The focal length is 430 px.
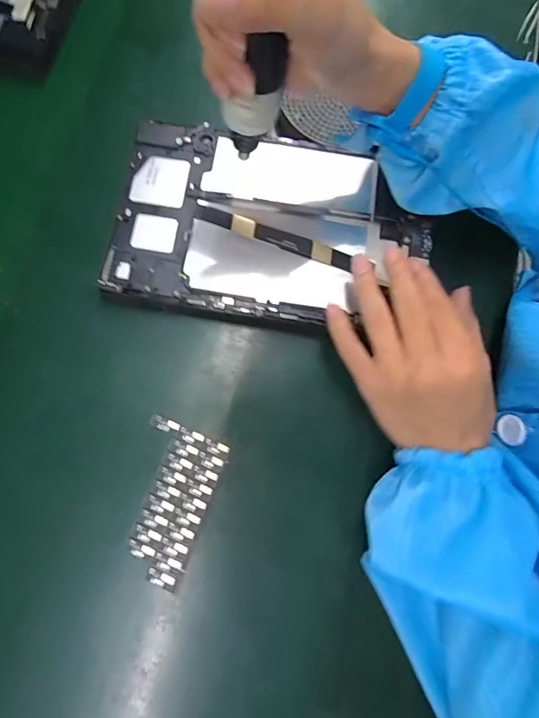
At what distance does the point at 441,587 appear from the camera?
26.1cm

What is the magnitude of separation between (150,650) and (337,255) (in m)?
0.300

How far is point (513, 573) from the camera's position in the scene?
264mm

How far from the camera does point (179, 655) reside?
0.306m

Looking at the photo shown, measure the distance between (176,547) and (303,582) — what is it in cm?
9.0

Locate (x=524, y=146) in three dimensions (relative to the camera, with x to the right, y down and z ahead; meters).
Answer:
(0.153, -0.136, 0.259)

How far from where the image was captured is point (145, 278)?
0.310m

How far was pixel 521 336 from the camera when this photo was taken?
313 millimetres

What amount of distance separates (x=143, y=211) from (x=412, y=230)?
209 millimetres

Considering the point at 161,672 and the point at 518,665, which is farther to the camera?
the point at 161,672

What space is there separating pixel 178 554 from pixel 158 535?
19 millimetres

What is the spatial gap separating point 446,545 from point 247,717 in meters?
0.168

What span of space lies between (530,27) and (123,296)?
47.0 cm

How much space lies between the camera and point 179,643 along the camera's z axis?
30.7cm

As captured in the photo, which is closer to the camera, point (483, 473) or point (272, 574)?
point (483, 473)

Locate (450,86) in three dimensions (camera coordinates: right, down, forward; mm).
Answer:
(103, -164, 238)

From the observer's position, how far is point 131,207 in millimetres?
317

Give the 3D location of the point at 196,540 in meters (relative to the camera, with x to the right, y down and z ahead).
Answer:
(-0.054, 0.117, 0.316)

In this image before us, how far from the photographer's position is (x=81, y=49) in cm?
34.2

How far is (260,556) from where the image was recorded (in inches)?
12.64

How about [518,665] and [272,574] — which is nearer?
[518,665]
